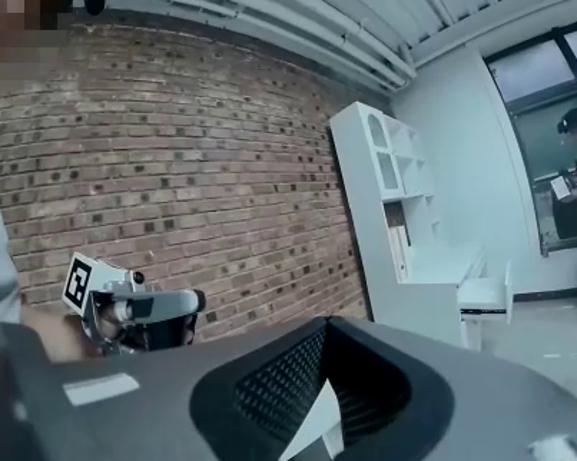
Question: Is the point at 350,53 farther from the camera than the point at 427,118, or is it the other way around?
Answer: That's the point at 427,118.

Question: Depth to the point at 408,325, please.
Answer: Roughly 1.13 meters.

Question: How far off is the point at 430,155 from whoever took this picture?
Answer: Looks like 1.85 meters.

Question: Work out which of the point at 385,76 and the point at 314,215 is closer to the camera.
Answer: The point at 314,215, by the look of it.

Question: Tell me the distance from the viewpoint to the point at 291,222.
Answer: Depth: 1.19 meters.

